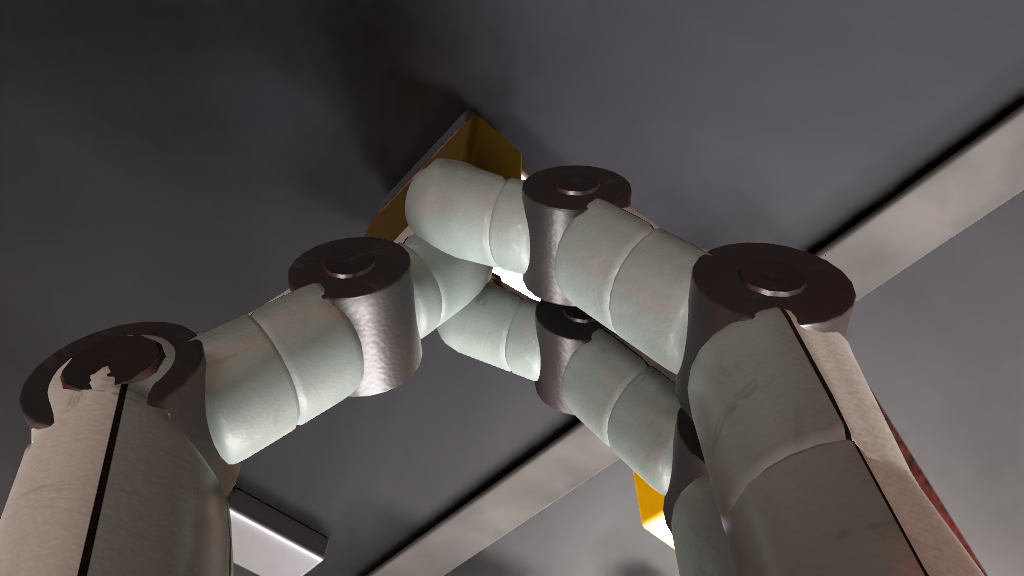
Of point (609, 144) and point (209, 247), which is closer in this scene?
point (609, 144)

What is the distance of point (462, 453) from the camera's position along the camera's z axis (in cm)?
26.9

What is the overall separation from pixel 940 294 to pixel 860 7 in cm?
10.2

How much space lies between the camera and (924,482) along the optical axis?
2.44 inches

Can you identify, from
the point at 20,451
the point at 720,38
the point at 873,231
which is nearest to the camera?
the point at 720,38

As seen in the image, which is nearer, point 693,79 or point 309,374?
point 309,374

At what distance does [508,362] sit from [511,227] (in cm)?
2.8

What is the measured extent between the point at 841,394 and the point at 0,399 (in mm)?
298

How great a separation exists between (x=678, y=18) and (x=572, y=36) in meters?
0.028

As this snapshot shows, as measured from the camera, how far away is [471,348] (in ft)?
0.398

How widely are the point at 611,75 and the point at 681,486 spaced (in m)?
0.129

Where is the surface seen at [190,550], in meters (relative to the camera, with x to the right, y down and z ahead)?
(-0.030, 0.025, 0.064)

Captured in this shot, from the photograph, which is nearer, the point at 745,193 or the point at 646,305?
the point at 646,305

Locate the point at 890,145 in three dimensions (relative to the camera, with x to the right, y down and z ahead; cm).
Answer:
(10.9, -4.1, 19.8)

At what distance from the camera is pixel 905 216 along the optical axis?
0.203m

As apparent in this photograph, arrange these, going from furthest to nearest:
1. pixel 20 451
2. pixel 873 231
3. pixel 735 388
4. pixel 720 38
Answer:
pixel 20 451
pixel 873 231
pixel 720 38
pixel 735 388

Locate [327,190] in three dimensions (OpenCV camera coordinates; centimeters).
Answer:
(-5.6, -3.0, 20.9)

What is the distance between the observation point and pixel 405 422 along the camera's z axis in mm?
261

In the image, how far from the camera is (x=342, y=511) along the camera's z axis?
0.949 ft

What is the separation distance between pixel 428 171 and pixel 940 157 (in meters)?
0.166

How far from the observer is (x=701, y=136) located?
0.647 ft

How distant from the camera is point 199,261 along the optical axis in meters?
0.223

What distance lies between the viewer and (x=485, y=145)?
16.8 cm
